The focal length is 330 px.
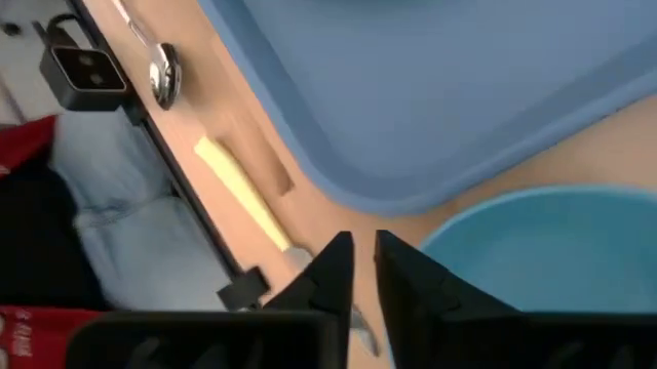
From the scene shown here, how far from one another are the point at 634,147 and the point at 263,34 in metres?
0.223

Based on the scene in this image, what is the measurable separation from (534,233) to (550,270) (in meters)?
0.025

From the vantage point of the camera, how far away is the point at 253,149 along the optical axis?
258 mm

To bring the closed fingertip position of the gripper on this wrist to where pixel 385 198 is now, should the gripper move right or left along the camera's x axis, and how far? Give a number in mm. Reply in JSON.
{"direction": "right", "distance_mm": 22}

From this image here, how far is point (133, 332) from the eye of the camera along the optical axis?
35mm

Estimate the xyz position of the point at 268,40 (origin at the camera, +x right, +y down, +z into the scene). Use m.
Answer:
(-0.042, -0.101, 0.228)

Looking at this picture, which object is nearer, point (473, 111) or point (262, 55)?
point (473, 111)

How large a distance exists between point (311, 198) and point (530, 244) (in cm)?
14.2

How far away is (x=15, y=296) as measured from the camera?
1.796ft

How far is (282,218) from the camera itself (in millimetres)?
260

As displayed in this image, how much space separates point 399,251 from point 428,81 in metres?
0.138

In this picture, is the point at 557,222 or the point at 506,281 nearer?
the point at 557,222

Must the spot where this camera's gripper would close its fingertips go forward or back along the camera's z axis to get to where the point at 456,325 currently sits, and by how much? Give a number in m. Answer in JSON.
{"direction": "back", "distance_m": 0.056}

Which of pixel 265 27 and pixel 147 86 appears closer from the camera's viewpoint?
pixel 265 27

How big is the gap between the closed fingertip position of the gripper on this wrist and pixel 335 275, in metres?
0.038

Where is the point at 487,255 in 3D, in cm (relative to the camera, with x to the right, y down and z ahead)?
(9.3, 4.1, 19.6)

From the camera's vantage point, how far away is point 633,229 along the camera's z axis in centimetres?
16.1

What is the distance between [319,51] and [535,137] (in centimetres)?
13.7

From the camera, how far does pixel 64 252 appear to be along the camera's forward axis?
614 mm

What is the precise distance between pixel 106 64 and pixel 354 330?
0.298 meters

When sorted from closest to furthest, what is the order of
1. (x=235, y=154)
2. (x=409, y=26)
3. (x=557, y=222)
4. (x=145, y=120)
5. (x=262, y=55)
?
1. (x=557, y=222)
2. (x=409, y=26)
3. (x=262, y=55)
4. (x=235, y=154)
5. (x=145, y=120)

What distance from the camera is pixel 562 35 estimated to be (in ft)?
0.536

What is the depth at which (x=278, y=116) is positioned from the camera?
214 millimetres

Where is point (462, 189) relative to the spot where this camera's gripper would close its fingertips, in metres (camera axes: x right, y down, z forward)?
(0.059, -0.017, 0.066)

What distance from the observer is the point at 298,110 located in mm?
221

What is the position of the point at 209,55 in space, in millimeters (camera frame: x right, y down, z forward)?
(-93, -102, 257)

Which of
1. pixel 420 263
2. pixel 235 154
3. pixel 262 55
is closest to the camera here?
pixel 420 263
